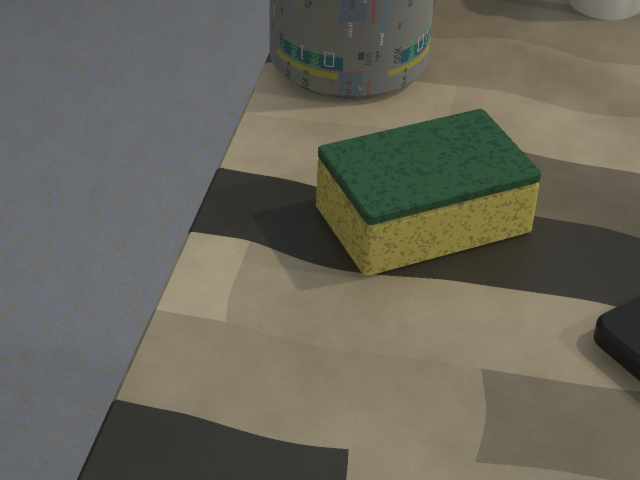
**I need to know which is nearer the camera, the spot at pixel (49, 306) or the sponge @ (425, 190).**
the sponge @ (425, 190)

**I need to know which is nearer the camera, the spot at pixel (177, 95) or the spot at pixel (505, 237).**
the spot at pixel (505, 237)

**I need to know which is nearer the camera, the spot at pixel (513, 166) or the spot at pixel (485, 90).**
the spot at pixel (513, 166)

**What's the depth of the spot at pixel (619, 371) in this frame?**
21.9 inches

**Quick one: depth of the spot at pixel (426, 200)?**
22.9 inches

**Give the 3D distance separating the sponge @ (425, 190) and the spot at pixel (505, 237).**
2.1 inches

